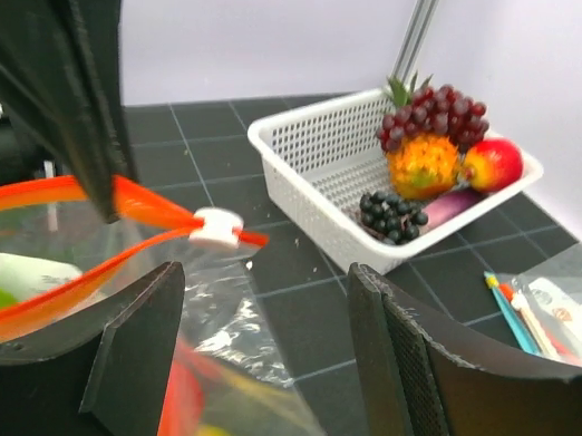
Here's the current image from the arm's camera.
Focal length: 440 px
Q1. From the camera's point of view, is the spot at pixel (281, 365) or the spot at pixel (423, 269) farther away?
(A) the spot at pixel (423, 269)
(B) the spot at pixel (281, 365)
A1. (A)

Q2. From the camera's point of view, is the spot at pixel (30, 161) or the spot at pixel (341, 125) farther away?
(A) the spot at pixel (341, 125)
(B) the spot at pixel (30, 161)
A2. (A)

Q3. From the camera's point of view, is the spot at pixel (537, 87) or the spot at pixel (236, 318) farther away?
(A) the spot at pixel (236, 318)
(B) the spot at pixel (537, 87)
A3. (B)

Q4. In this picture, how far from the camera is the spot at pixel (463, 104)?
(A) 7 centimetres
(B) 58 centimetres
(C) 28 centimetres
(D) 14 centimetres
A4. (B)

